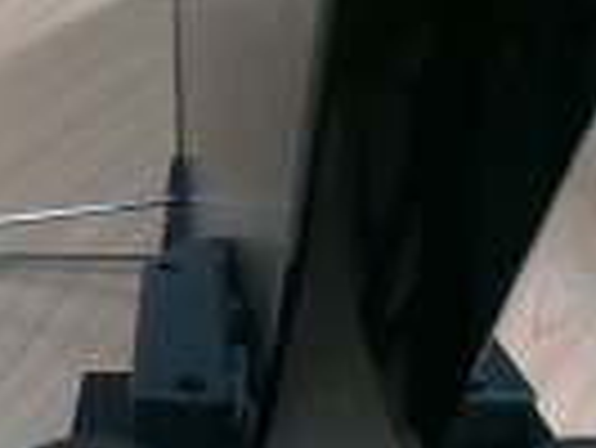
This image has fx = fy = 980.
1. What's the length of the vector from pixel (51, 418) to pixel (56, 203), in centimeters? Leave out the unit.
7.3
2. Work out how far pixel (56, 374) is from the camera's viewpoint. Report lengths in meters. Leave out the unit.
0.251
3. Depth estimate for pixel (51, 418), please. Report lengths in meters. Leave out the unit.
0.241
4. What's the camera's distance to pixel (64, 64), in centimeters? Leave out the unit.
32.8
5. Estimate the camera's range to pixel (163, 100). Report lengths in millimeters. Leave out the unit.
337
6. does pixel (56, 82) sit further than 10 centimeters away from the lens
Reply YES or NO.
YES
